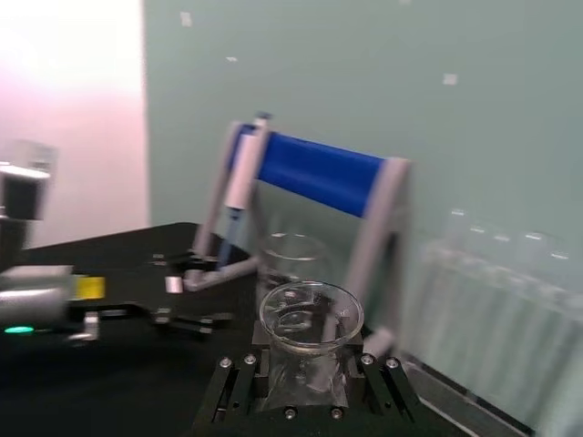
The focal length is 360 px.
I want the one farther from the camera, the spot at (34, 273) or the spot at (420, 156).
The spot at (420, 156).
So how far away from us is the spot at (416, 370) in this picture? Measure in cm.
Approx. 46.4 cm.
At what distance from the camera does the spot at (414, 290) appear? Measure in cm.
Approx. 49.2 cm.
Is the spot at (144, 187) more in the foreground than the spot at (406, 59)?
No.
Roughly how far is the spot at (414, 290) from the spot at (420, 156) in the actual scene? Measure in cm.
Approx. 18.4 cm.
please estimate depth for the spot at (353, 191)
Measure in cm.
Approx. 40.4 cm.
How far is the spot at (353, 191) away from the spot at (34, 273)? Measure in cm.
Approx. 32.0 cm.
